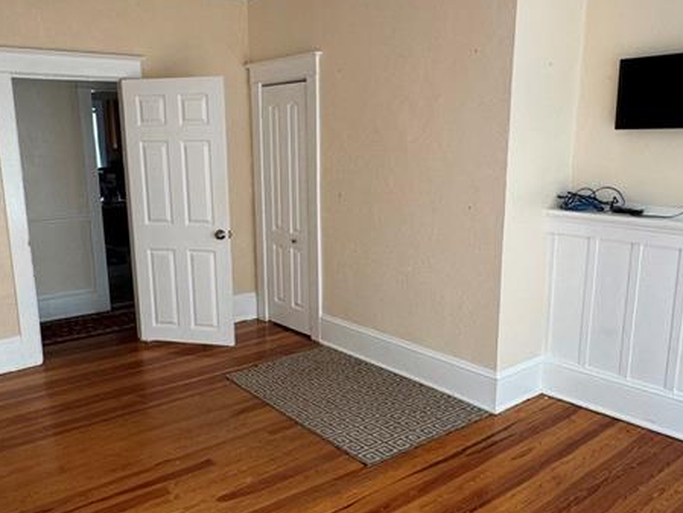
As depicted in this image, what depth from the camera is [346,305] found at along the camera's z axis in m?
4.37

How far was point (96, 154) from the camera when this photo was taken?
214 inches

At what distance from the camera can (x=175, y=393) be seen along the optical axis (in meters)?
3.73

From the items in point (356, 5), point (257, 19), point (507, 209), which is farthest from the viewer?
point (257, 19)

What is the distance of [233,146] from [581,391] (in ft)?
10.3

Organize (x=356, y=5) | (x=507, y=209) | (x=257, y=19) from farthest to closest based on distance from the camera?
(x=257, y=19), (x=356, y=5), (x=507, y=209)

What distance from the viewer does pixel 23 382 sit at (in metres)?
3.86

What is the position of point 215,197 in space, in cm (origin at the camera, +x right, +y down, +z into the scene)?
(-94, -42, 445)

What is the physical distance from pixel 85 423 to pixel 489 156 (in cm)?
264

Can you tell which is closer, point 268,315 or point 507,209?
point 507,209

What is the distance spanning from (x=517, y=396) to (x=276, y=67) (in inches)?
112

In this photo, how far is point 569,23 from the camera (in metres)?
3.40

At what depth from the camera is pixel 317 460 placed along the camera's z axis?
2.96 metres

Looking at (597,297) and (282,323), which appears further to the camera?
(282,323)

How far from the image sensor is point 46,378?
3.94 meters

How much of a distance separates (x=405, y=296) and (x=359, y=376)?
0.61 metres

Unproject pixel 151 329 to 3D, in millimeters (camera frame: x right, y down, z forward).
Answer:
(-1489, 574, 4662)

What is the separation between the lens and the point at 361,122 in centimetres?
402

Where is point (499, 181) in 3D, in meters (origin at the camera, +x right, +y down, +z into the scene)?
(0.82, -0.38, 3.29)

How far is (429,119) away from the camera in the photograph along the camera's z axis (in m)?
3.60

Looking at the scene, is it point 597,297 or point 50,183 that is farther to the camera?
point 50,183

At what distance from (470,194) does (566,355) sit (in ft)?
3.64

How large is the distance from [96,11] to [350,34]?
1749mm
